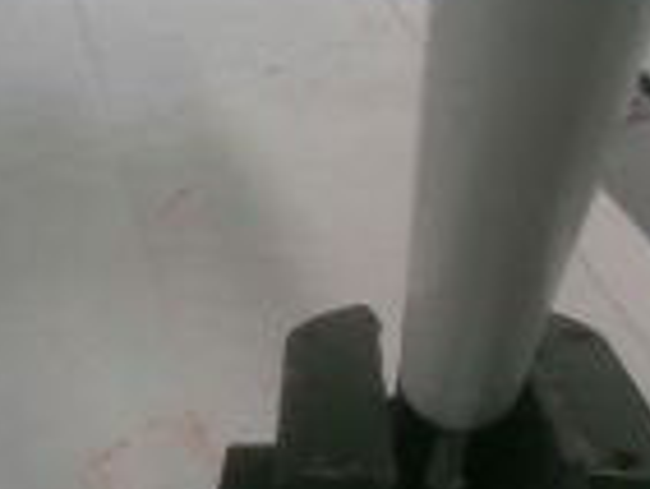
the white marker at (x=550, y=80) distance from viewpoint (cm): 5
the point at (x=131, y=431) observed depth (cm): 22
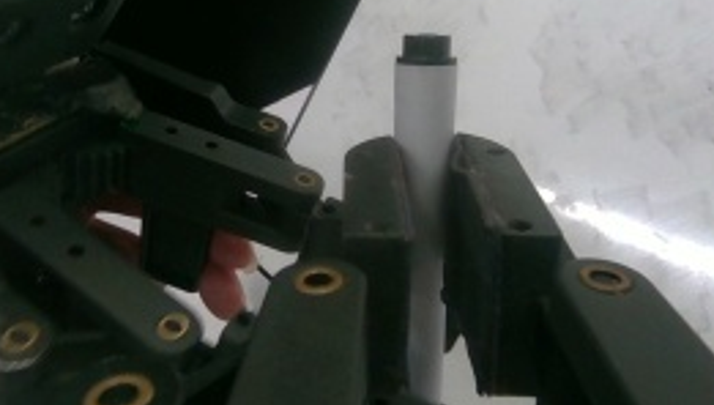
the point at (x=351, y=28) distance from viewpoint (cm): 35
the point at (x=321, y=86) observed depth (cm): 35
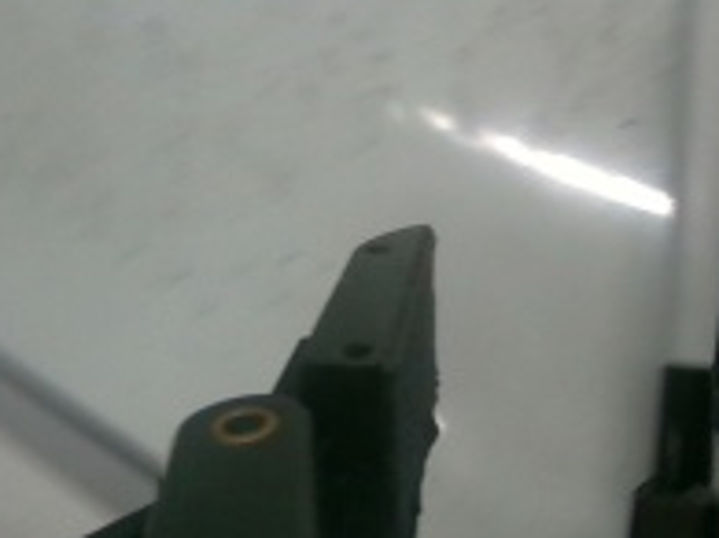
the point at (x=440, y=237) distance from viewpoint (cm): 16
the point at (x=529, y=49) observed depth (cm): 16
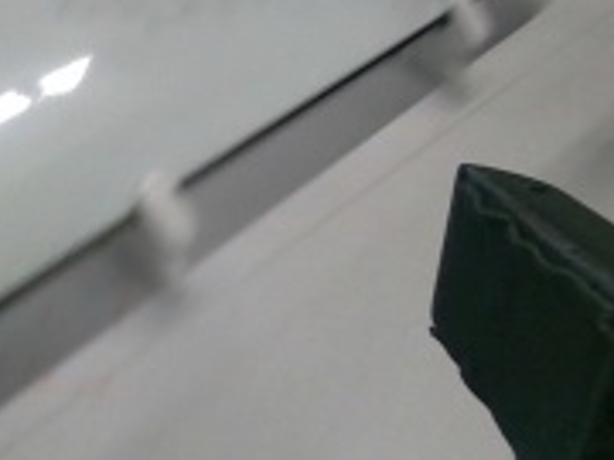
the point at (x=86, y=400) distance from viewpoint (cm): 20
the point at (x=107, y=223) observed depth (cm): 20
